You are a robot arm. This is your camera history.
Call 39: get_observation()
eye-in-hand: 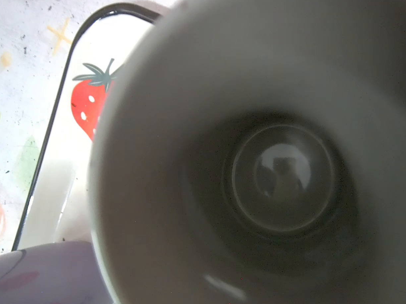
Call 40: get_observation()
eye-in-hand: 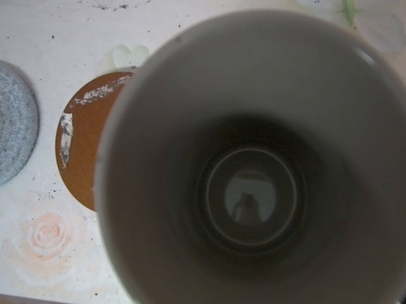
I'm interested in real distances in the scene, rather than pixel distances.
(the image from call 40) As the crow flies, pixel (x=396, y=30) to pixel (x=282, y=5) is 93 mm.
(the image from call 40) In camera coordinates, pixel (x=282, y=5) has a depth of 194 mm.
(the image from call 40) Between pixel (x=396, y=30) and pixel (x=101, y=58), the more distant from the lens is pixel (x=101, y=58).
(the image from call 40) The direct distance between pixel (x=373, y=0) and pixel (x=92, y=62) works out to 243 mm.
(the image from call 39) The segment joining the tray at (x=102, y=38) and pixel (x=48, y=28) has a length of 73 mm.
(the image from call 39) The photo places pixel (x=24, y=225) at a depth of 203 mm.
